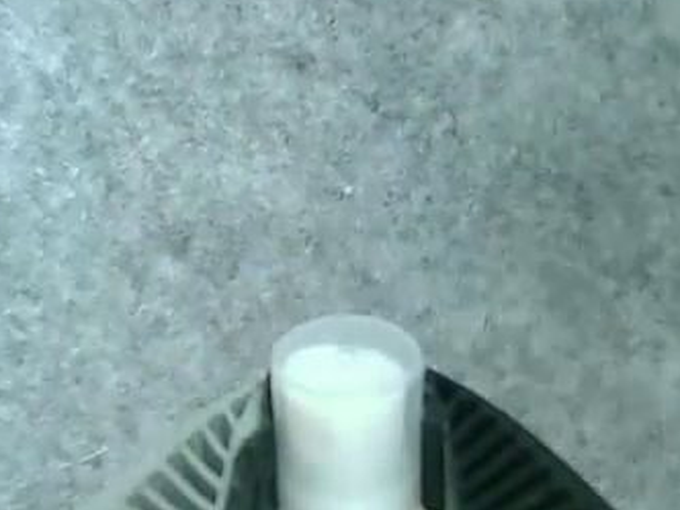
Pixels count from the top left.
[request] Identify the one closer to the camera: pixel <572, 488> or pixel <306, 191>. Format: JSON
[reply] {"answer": "pixel <572, 488>"}
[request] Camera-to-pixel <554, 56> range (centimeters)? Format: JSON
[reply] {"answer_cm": 19.3}
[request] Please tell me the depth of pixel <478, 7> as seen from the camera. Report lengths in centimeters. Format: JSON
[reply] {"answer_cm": 19.1}
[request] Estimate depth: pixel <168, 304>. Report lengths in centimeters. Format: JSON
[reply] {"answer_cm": 21.0}
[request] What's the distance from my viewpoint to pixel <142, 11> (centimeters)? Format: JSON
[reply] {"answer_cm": 19.2}
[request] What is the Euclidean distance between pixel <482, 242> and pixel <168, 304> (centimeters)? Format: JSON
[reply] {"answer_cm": 7.2}
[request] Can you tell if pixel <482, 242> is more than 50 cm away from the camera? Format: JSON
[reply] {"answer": false}
